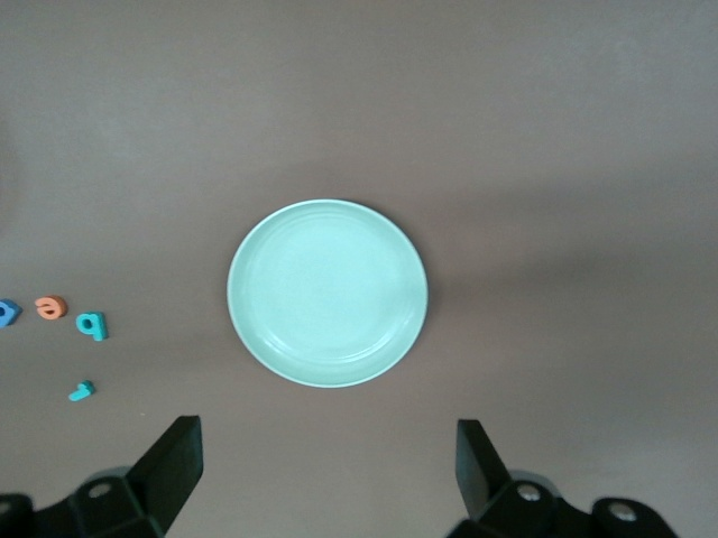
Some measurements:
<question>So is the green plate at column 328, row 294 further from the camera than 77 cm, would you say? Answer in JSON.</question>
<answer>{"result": false}</answer>
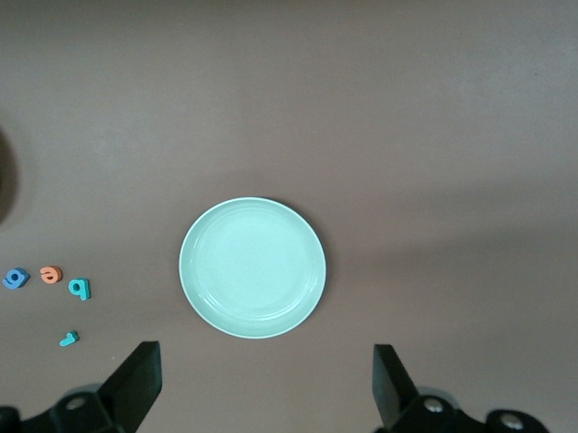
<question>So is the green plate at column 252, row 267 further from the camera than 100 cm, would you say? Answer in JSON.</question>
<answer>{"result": false}</answer>
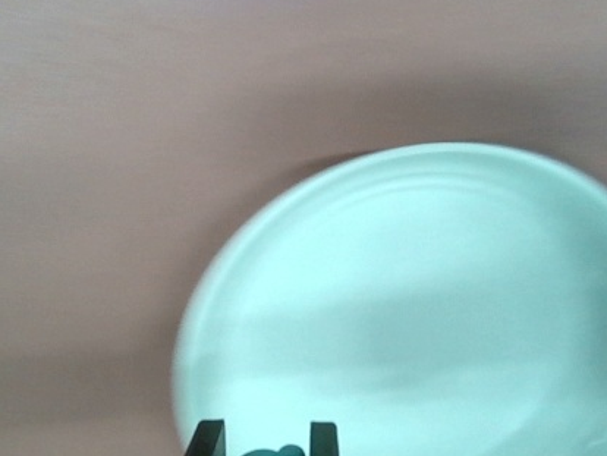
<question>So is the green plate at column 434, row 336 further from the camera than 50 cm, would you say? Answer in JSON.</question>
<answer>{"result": false}</answer>
